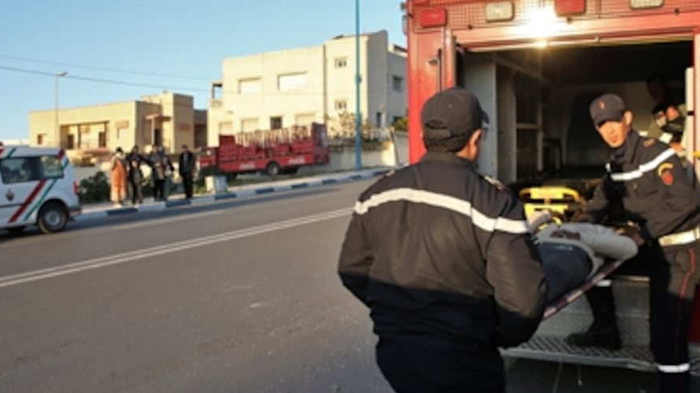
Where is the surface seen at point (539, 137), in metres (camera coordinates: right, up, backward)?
(2.34, 0.73, -8.05)

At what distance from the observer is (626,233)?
3943 mm

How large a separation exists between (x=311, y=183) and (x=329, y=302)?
2102 centimetres

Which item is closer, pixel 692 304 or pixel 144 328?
pixel 692 304

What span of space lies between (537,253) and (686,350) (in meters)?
1.84

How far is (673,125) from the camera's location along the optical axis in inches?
225

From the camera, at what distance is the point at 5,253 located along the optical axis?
434 inches

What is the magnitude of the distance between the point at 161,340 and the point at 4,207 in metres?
9.06

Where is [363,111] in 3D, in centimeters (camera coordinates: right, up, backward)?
(92, 577, -4414)

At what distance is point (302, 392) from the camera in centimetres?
435

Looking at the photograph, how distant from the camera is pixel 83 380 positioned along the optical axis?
15.3 ft

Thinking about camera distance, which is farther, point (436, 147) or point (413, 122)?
point (413, 122)

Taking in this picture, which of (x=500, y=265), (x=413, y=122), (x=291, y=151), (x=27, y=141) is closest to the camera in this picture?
(x=500, y=265)

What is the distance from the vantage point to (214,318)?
6229 millimetres

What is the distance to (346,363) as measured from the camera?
4.92 m

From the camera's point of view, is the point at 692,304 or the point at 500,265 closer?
the point at 500,265

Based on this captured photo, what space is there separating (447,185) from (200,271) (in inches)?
272

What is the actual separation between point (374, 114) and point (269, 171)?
42.4ft

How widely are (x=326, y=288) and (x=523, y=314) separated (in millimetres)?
5439

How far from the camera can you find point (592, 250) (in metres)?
3.55

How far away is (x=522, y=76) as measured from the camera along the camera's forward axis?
7195mm

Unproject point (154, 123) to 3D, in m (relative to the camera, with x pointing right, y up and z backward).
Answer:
(-16.55, 6.19, -55.13)

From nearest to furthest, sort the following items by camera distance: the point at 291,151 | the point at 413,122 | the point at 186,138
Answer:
1. the point at 413,122
2. the point at 291,151
3. the point at 186,138
